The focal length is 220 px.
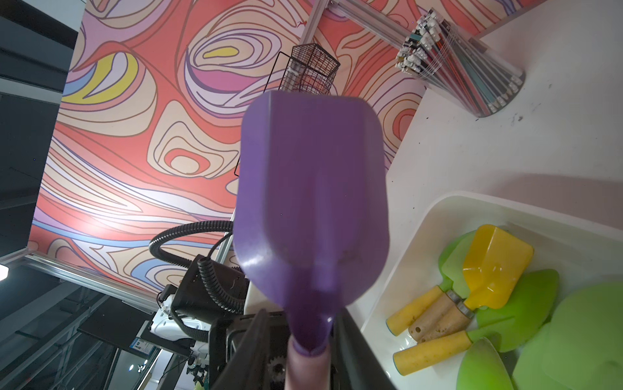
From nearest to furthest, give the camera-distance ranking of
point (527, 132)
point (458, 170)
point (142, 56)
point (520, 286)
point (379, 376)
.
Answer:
point (379, 376) < point (520, 286) < point (527, 132) < point (458, 170) < point (142, 56)

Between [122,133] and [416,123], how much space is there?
0.839 m

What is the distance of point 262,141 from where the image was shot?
80 millimetres

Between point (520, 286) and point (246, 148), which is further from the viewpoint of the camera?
point (520, 286)

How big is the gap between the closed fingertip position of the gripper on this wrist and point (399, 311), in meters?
0.334

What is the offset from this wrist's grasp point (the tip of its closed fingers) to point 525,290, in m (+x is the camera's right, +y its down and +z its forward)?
(0.244, 0.046, 0.141)

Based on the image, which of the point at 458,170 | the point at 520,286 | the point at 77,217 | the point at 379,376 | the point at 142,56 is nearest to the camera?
the point at 379,376

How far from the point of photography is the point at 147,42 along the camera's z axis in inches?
23.66

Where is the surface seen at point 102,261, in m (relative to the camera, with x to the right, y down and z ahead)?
(-0.629, 0.198, 0.691)

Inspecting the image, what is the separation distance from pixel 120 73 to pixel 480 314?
0.921 m

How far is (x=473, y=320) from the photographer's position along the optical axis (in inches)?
11.09

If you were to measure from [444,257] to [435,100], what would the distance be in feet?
1.339

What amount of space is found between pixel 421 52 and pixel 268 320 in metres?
0.411

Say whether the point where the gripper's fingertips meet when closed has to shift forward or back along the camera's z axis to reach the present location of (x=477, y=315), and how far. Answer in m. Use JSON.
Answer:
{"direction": "forward", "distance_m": 0.181}

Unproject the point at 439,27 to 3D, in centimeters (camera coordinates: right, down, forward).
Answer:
(20.8, -23.4, 32.7)

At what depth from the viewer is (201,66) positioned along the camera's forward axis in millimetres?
623

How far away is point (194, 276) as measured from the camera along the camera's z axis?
226 millimetres

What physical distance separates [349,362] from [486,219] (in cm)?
33.4

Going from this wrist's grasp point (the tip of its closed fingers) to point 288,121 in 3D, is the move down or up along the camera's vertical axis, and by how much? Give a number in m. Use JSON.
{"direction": "up", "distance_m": 0.076}

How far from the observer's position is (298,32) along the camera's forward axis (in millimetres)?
628

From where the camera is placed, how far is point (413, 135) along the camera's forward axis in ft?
1.965

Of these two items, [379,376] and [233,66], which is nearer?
[379,376]

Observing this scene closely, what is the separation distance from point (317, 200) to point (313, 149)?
0.018m

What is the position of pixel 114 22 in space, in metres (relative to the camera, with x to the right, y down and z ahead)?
(-0.501, -0.432, 0.587)

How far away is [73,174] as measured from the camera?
0.639 metres

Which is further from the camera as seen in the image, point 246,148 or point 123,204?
point 123,204

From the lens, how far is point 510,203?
23.1 centimetres
